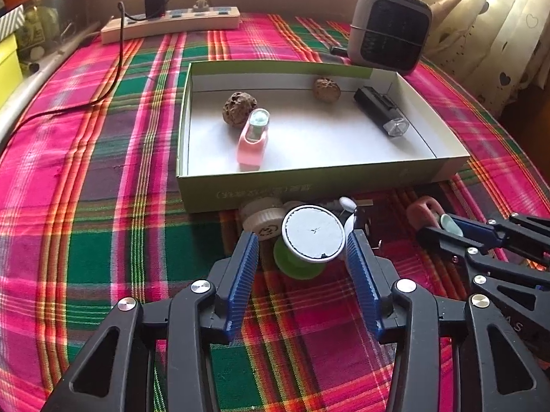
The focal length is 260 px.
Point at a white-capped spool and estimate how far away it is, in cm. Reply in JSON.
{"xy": [312, 231], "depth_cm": 12.9}
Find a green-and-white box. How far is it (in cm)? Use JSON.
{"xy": [323, 150], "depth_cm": 21.5}
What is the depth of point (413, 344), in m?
0.050
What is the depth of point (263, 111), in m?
0.200
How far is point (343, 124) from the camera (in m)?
0.245
